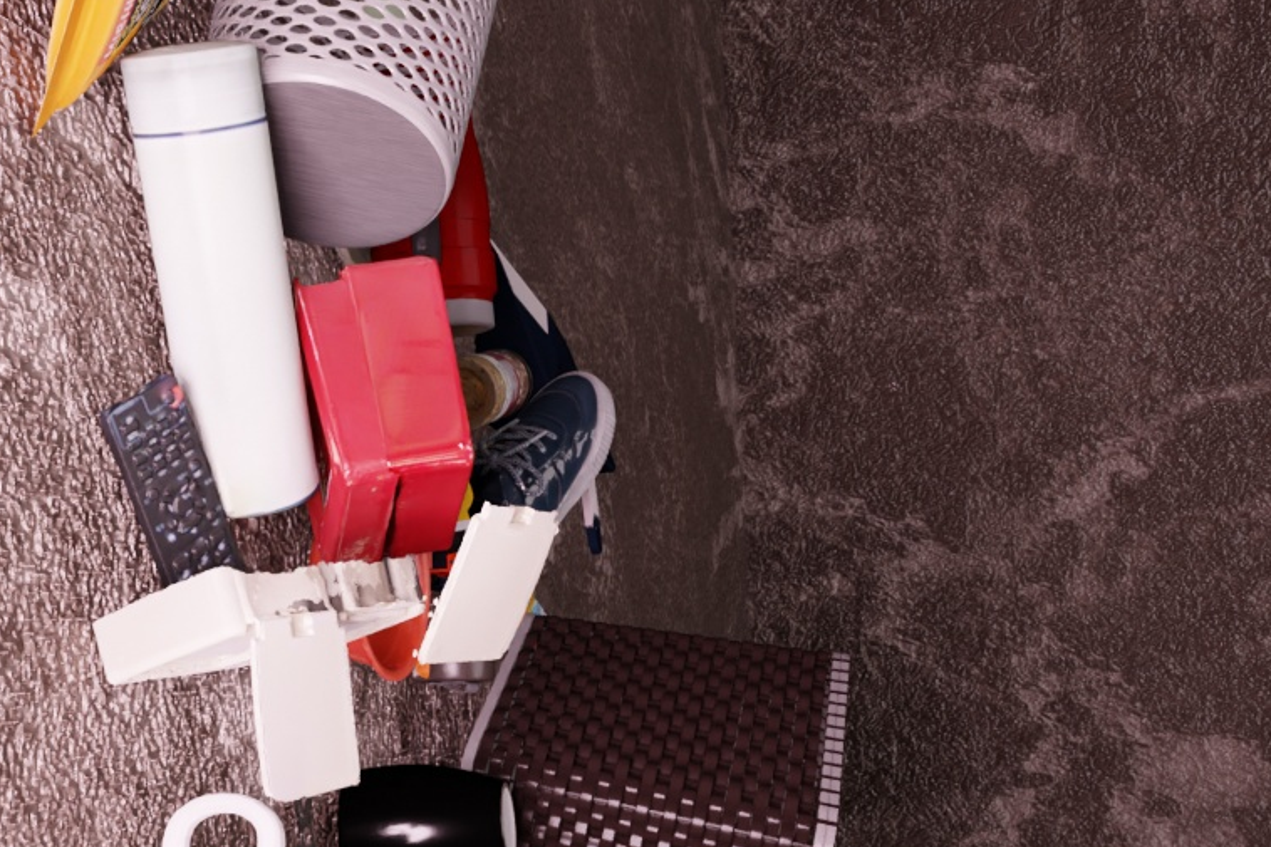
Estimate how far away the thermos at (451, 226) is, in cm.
102.1
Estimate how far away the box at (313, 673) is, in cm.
70.0
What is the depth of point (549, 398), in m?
1.349
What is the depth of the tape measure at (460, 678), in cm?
111.5
